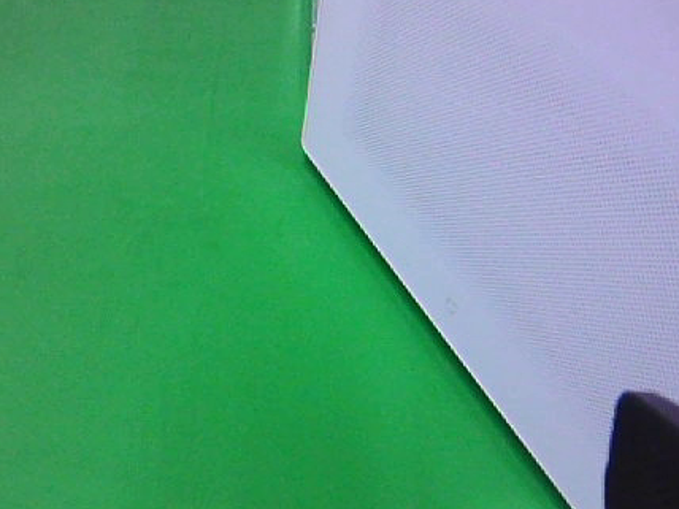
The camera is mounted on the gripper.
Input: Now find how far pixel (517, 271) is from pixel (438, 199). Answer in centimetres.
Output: 6.2 centimetres
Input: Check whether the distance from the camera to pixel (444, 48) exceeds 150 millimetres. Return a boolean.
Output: true
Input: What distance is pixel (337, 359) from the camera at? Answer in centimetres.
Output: 42.8 centimetres
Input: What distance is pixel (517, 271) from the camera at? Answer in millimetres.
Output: 362 millimetres
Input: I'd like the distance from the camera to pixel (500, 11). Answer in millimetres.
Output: 323 millimetres
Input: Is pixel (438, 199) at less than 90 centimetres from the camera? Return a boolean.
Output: true
